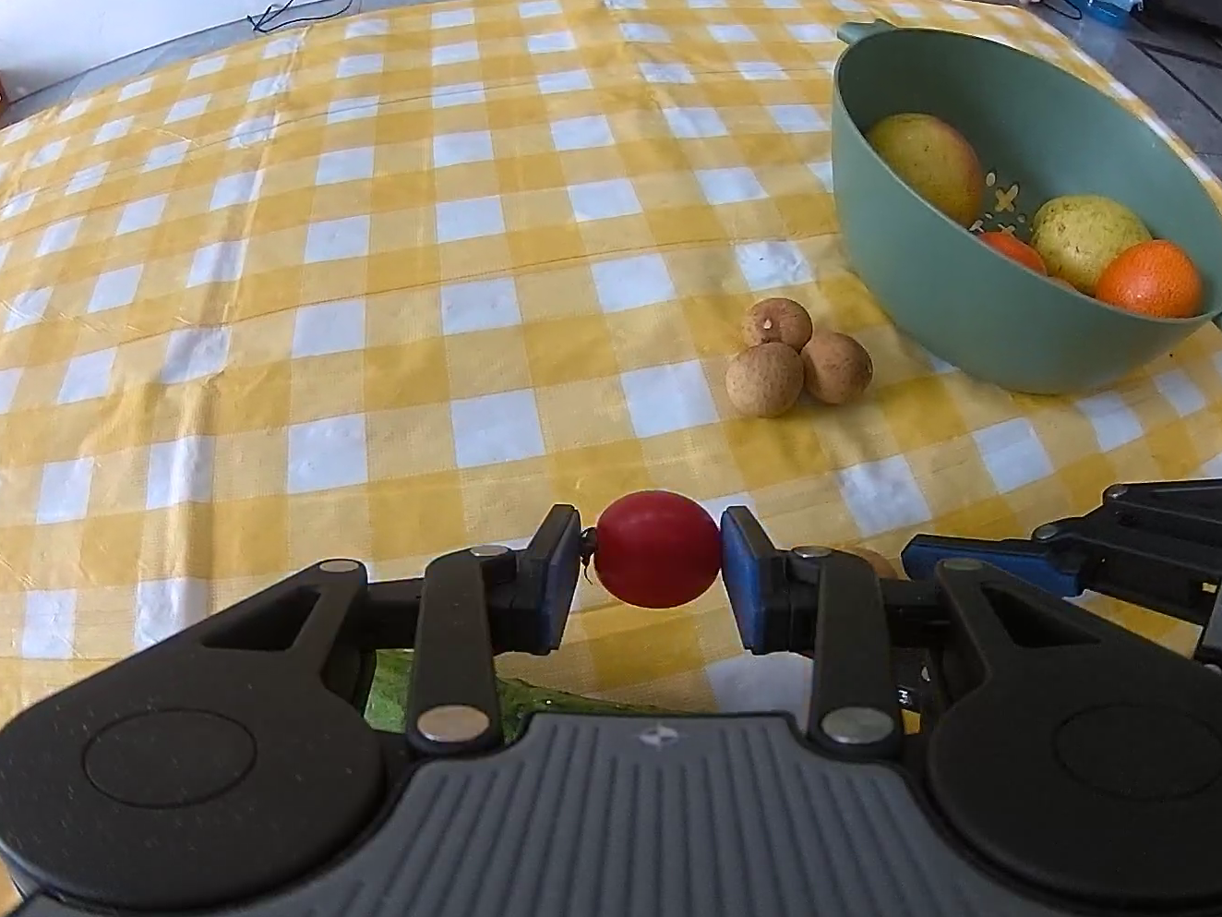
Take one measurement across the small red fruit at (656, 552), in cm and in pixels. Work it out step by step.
True span ≈ 2.6 cm
Edges: (656, 489), (656, 609)
Span in pixels = 609 - 489 = 120 px
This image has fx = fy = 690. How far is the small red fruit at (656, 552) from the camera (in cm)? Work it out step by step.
Depth = focal length · true span / span in pixels = 690 · 2.6 / 120 = 14.9 cm
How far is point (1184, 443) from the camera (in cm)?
25.3
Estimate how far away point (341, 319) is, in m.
0.259
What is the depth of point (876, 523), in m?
0.224
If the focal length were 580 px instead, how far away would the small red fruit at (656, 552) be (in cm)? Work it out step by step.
Depth = focal length · true span / span in pixels = 580 · 2.6 / 120 = 12.6 cm
